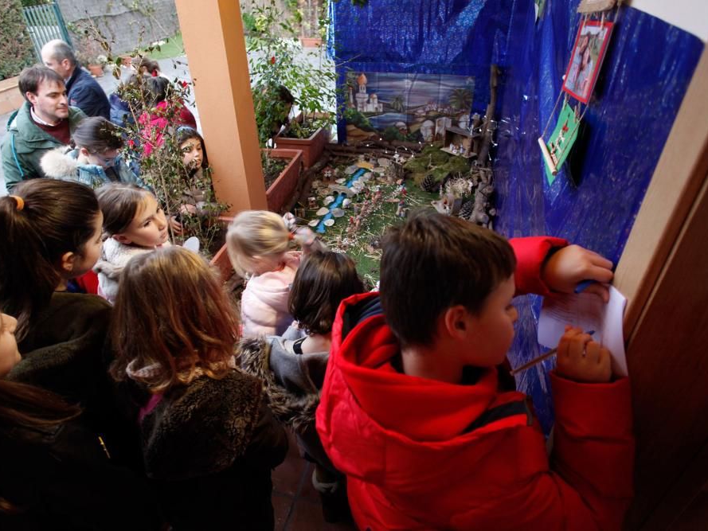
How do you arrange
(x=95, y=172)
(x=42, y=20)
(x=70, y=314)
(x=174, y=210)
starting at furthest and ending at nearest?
(x=42, y=20), (x=174, y=210), (x=95, y=172), (x=70, y=314)

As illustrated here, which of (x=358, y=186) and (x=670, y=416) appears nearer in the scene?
(x=670, y=416)

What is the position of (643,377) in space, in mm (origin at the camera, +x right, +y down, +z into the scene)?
(608, 237, 929)

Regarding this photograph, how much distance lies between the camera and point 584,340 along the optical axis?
3.10 ft

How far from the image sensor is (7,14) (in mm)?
8077

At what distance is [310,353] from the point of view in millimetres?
1626

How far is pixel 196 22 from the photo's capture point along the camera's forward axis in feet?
10.2

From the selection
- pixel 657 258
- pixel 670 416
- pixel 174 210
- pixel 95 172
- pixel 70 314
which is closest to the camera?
pixel 657 258

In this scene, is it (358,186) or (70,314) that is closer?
(70,314)

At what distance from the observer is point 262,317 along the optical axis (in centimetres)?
228

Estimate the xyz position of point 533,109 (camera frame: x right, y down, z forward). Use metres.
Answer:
(1.13, -0.99, 2.76)

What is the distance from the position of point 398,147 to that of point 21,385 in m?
5.49

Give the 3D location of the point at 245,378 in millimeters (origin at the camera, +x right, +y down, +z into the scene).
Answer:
(-336, 350, 1316)

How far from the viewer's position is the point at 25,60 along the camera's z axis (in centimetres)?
864

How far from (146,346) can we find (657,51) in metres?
1.48

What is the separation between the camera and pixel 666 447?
3.39 ft

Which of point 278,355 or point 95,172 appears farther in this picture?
point 95,172

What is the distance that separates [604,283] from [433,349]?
0.41m

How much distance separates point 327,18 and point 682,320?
18.7 ft

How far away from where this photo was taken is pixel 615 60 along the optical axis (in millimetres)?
1235

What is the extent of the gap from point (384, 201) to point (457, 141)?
1580 millimetres

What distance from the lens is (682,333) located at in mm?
871

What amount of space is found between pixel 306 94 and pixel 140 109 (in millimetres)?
2507
